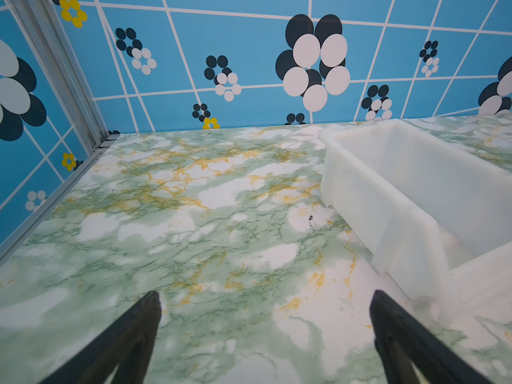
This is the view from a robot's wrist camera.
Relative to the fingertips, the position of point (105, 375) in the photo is lower.
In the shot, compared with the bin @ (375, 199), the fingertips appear lower.
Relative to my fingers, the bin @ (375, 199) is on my right.
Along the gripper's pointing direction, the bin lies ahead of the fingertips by 3.9 in.
